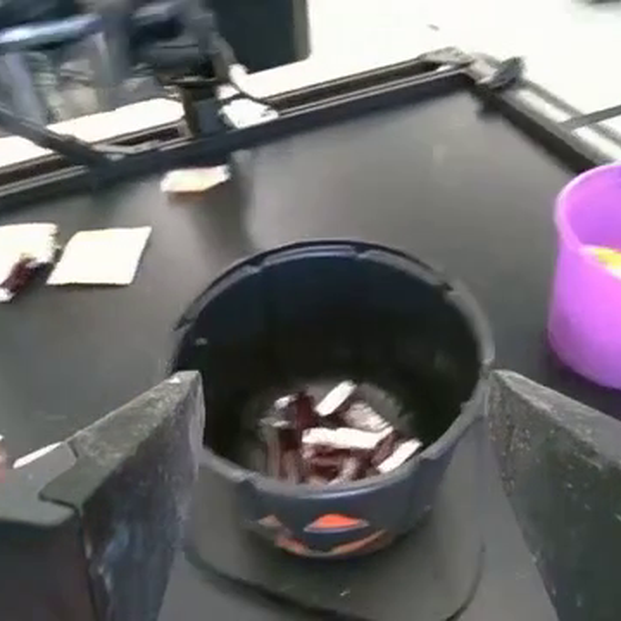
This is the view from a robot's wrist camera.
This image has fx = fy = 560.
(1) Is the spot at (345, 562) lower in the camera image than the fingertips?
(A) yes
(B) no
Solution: (A)
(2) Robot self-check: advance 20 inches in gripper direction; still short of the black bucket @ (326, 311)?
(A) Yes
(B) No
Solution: (B)
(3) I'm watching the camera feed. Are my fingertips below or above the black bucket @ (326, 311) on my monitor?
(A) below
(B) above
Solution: (A)
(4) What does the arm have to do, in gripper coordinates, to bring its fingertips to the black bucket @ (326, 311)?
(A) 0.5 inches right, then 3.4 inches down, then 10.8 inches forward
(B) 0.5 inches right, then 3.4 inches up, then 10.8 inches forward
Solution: (A)
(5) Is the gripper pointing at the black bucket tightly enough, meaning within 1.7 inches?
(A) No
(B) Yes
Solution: (A)
